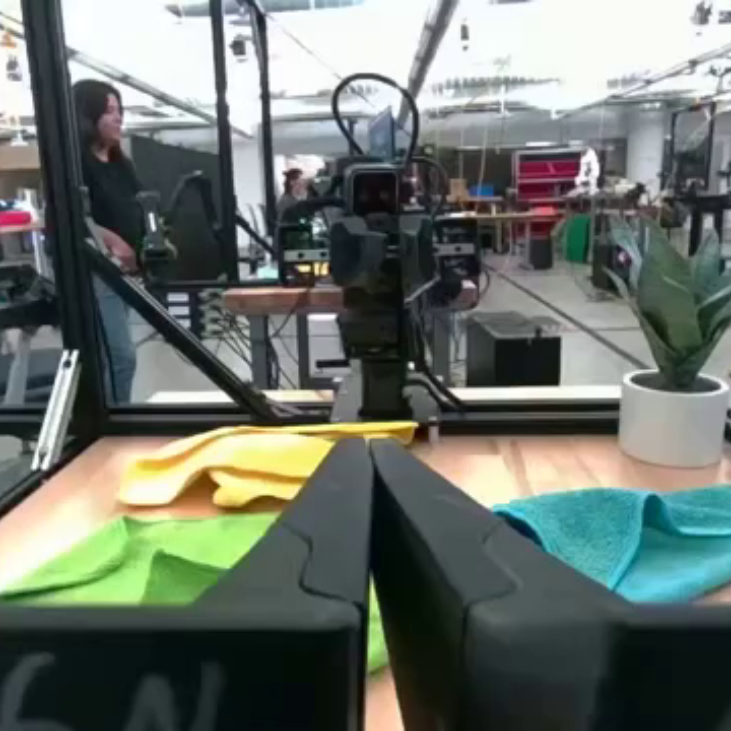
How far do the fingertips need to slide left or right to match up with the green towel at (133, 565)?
About 151 mm left, I think.
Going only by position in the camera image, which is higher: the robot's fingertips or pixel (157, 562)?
The robot's fingertips are higher in the camera image.
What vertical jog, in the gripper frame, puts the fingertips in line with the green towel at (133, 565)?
I'd say 266 mm down.
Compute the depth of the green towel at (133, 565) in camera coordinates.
Roughly 509 mm from the viewpoint.
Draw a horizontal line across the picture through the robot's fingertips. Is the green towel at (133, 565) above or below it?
In the picture, the green towel at (133, 565) is below the robot's fingertips.
